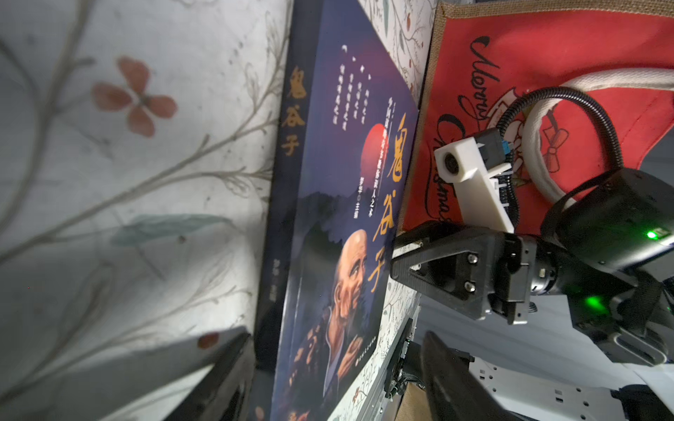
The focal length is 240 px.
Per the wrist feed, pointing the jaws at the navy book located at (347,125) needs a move up.
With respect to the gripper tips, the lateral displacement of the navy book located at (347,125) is 0.5 cm to the right.
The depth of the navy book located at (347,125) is 11.1 cm.
